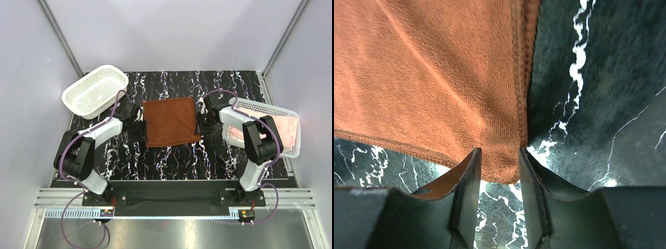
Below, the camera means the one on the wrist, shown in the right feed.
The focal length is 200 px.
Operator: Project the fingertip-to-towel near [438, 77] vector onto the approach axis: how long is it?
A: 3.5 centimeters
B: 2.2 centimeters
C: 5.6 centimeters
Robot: A
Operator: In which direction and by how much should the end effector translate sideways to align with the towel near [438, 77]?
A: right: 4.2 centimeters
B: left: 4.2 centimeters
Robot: B
